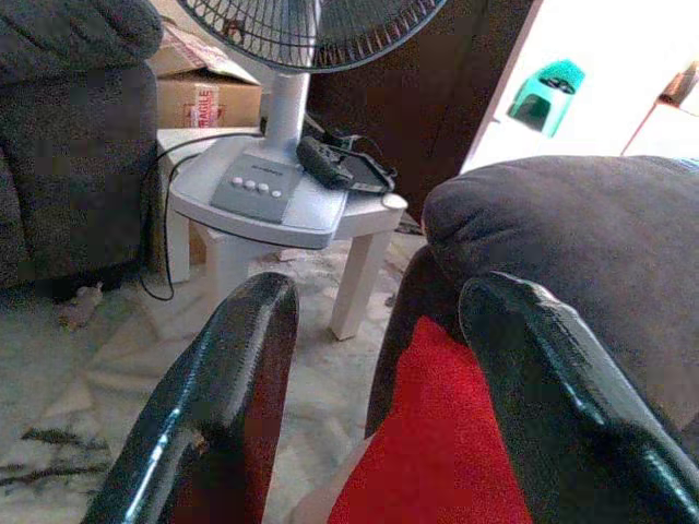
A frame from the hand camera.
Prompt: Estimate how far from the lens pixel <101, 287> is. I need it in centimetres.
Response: 86.5 cm, roughly.

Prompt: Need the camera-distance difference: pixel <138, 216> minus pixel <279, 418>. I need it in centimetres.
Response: It's 73.3 cm deeper.

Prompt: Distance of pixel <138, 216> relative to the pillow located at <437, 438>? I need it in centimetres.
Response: It comes to 71.2 cm.

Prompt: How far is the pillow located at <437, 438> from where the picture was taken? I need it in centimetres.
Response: It's 31.4 cm away.

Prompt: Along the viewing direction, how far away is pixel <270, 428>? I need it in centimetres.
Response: Close to 7.5 cm.

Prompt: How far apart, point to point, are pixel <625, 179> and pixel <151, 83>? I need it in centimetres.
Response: I get 68.2 cm.

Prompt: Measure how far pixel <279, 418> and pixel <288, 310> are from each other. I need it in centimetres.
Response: Close to 2.2 cm.

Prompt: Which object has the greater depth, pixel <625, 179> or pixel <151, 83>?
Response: It's pixel <151, 83>.

